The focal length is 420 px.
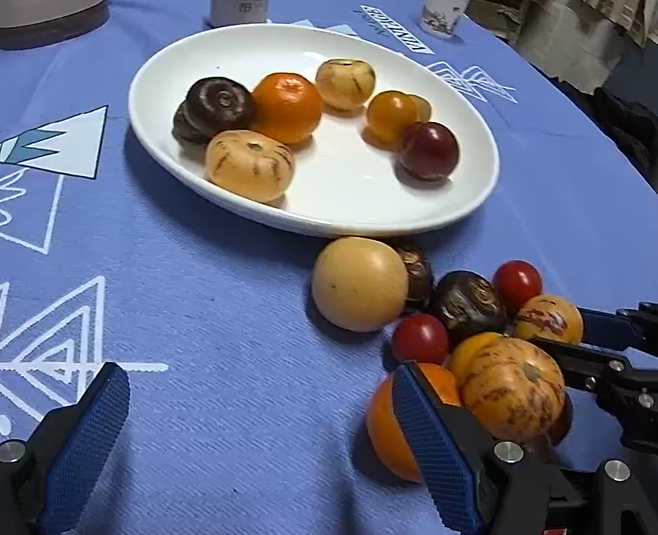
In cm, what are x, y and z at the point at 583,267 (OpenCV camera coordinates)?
(19.3, 0.1, 27.2)

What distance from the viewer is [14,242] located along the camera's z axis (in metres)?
0.18

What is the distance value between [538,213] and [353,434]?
234 millimetres

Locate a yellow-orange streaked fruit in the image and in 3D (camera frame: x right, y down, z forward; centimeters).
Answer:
(548, 319), at (10.4, 2.4, 17.6)

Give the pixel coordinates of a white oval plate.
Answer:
(315,231)

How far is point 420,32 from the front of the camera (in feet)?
1.74

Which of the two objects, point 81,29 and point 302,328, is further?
point 81,29

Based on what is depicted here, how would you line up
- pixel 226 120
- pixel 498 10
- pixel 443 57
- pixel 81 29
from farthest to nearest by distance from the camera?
pixel 498 10 > pixel 443 57 > pixel 81 29 > pixel 226 120

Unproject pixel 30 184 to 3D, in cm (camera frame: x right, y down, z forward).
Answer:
(-18.2, -5.2, 20.5)

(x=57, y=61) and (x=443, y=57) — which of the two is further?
(x=443, y=57)

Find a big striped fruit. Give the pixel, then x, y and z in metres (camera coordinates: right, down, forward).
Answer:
[514, 393], at (0.063, 0.041, 0.125)

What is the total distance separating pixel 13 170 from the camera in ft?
0.69

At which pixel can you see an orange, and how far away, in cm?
(386,427), 14.1 cm

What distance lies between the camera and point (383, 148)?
28.6 cm

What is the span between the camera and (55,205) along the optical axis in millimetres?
200

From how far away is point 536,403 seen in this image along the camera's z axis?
123mm

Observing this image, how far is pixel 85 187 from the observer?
0.21 m

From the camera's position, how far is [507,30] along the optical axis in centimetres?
146.9

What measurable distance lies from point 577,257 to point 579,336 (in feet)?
0.40

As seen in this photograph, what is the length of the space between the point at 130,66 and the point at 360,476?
1.200ft

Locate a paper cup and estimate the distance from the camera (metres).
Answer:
[447, 5], 0.497 metres
